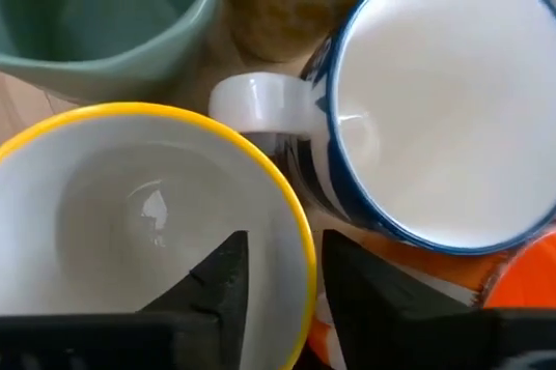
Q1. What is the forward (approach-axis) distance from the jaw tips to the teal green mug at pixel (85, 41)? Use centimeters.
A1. The teal green mug at pixel (85, 41) is 9.2 cm ahead.

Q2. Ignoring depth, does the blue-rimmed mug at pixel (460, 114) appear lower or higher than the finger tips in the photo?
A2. The blue-rimmed mug at pixel (460, 114) is higher in the photo.

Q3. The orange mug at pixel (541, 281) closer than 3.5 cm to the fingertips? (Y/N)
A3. N.

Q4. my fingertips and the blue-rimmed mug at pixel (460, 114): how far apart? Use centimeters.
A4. 6.2 cm away.

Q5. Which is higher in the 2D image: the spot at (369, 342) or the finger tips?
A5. In the 2D image, the finger tips appear higher than the spot at (369, 342).

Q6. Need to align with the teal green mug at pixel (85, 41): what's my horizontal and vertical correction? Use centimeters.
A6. Correction is 10.0 cm to the left and 6.5 cm up.

